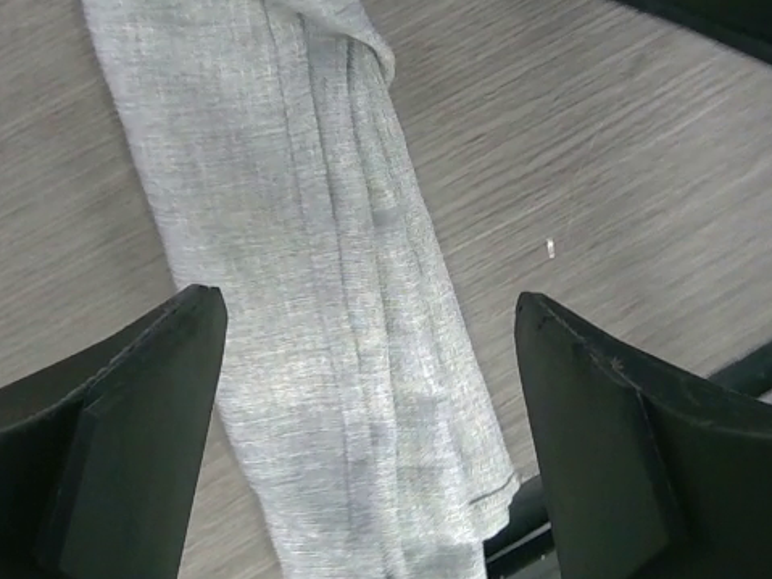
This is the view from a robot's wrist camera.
**Question:** In image terms, is the napkin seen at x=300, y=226 left of the end effector? (Y/N)
**Answer:** Y

**Question:** Forward gap along the gripper's axis between gripper tips and the napkin (centimetres)? Leave out the unit.
**Answer:** 6.2

